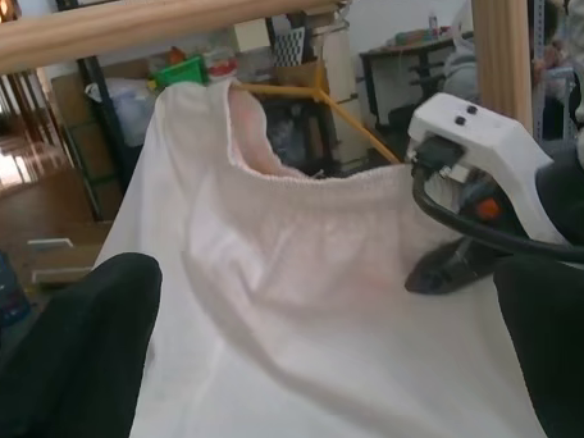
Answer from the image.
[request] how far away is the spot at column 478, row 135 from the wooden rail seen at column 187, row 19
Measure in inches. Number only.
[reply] 11.3
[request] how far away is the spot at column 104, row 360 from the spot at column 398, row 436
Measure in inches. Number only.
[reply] 9.6
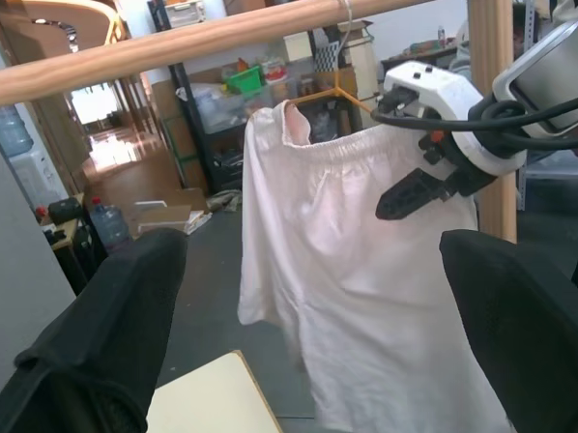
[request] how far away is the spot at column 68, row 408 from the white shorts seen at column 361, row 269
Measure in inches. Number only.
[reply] 14.9
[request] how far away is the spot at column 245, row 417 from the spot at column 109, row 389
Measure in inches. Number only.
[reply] 17.0
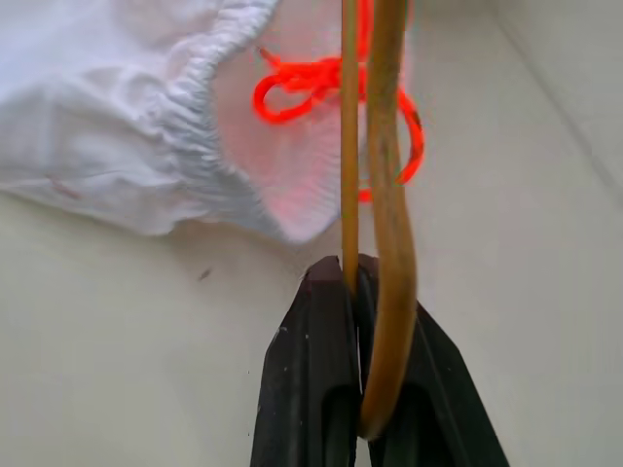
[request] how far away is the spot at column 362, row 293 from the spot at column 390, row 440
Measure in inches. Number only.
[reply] 1.0
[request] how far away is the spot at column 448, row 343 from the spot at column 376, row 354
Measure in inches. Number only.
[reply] 0.5
